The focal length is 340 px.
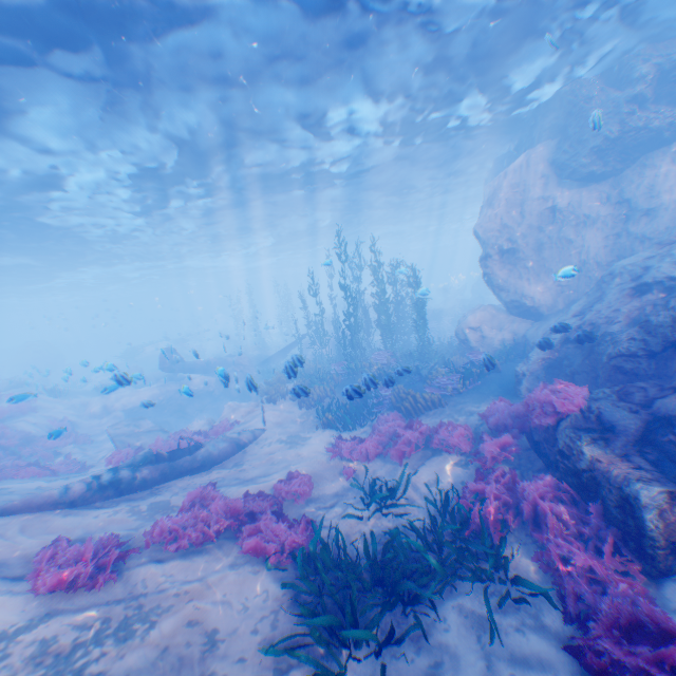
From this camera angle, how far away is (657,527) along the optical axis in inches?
188

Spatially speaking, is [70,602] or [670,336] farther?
[670,336]

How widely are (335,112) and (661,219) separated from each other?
532 inches

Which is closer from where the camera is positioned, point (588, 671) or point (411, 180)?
point (588, 671)

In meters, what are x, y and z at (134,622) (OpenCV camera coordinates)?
(-3.17, 4.43, 5.27)

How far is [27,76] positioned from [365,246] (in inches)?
1903

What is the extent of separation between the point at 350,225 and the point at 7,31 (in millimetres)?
30954

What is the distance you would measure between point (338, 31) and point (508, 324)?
1301 cm

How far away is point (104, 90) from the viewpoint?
35.9 feet

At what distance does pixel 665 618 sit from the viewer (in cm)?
365

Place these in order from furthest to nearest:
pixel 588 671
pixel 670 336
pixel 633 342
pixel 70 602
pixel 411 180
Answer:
pixel 411 180
pixel 633 342
pixel 670 336
pixel 70 602
pixel 588 671

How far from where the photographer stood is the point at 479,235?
16.7 m

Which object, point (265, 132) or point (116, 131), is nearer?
point (116, 131)

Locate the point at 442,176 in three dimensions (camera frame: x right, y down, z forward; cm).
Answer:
(788, -1220, 2559)

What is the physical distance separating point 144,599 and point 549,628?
630 centimetres

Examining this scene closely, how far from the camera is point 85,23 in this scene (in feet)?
28.0

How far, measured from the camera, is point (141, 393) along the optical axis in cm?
2391

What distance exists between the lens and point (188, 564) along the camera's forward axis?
6.56 metres

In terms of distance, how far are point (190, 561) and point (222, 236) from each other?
30850 millimetres

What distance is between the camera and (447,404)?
477 inches

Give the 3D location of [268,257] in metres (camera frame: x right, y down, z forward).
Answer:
(-10.25, -11.98, 50.09)

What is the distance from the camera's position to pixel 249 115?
13.6 m

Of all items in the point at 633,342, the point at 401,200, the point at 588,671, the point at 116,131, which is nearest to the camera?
the point at 588,671
